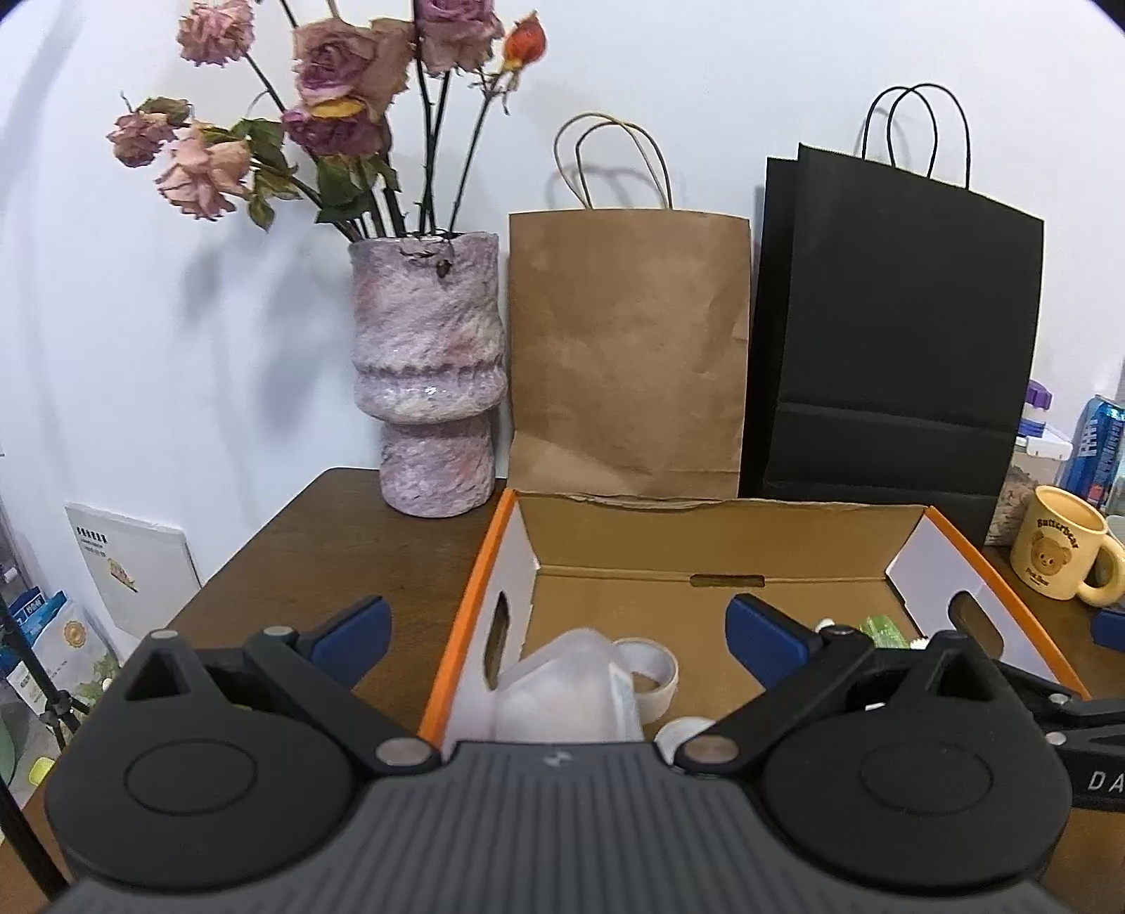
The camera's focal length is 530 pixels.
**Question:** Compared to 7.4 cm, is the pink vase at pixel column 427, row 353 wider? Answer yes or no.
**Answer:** Yes

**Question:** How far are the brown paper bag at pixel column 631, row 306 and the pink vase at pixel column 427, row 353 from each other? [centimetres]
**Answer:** 16.7

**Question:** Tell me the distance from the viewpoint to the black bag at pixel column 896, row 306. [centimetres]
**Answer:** 33.0

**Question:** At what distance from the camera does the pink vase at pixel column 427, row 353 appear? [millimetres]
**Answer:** 382

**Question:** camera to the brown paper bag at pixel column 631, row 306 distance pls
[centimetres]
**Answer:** 41.2

